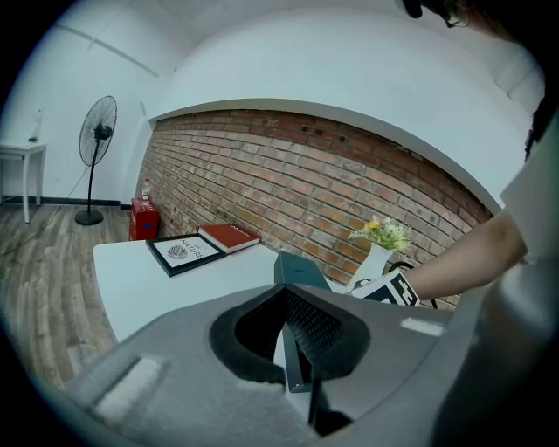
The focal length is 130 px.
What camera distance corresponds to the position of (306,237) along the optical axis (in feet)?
1.946

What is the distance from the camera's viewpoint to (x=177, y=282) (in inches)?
9.32

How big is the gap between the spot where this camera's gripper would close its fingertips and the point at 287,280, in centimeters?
23.0

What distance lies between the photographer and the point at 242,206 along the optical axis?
705 millimetres

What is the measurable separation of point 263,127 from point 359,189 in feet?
2.018

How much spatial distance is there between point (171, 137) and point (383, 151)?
1.819 metres

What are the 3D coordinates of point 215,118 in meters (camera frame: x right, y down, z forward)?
(-0.500, -0.785, 0.798)

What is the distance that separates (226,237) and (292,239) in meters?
0.293

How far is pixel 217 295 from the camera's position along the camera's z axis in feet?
0.855

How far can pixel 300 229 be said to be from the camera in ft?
1.972

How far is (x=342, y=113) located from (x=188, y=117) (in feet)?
4.564

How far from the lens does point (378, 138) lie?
472mm

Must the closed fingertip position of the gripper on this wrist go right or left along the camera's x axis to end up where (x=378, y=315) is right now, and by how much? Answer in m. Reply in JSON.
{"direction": "right", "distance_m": 0.041}

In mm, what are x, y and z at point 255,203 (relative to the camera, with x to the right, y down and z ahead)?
(-131, -88, 677)

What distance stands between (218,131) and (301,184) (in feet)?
2.396

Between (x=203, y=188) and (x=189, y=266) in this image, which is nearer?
(x=189, y=266)

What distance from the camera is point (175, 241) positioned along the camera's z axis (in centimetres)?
35.3

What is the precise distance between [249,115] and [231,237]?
0.756 meters

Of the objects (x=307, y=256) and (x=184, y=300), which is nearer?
(x=184, y=300)

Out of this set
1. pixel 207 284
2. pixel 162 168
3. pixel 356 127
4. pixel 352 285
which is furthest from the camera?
pixel 162 168

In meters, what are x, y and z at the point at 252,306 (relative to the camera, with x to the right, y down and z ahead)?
(-0.016, 0.049, 0.066)

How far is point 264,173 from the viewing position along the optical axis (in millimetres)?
661

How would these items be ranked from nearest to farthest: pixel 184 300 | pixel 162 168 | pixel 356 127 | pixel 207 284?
pixel 184 300, pixel 207 284, pixel 356 127, pixel 162 168

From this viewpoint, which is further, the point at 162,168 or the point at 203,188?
the point at 162,168

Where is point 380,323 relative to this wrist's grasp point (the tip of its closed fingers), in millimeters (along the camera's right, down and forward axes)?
(37, -6, -68)

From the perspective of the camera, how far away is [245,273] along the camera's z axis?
38.7 centimetres

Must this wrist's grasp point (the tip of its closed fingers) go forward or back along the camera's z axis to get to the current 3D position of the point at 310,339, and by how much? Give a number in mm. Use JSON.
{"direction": "back", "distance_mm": 44}
